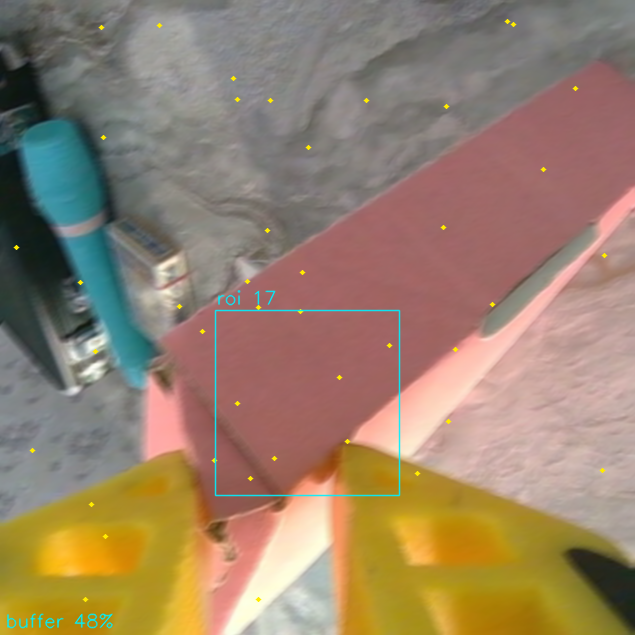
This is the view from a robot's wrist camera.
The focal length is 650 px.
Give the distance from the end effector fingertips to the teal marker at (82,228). 36.2 centimetres
